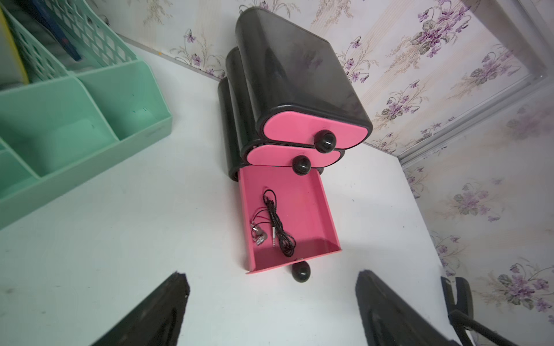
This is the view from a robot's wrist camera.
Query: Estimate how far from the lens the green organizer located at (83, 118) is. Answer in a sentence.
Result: The z-distance from the camera to the green organizer is 0.254 meters.
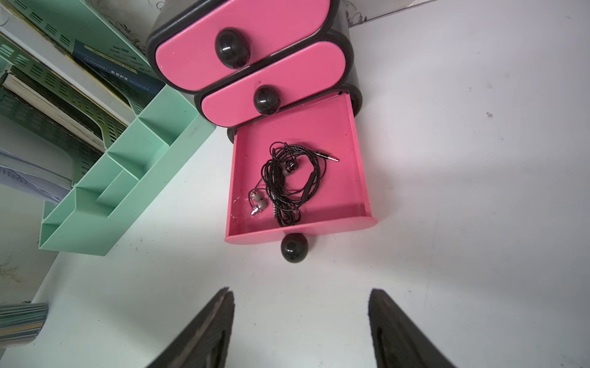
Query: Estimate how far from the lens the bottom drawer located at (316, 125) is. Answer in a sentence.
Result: The z-distance from the camera to the bottom drawer located at (316, 125) is 0.295 meters.
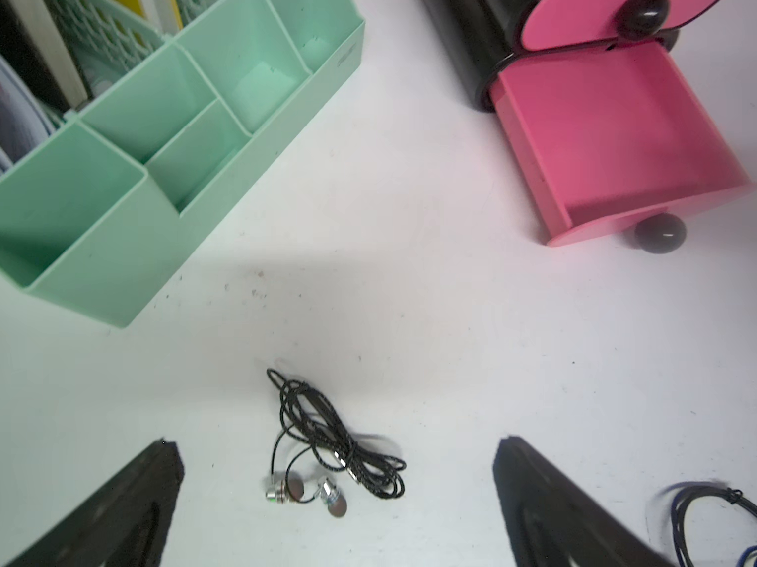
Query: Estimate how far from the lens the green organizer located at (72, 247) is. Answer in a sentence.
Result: The z-distance from the camera to the green organizer is 0.171 meters.
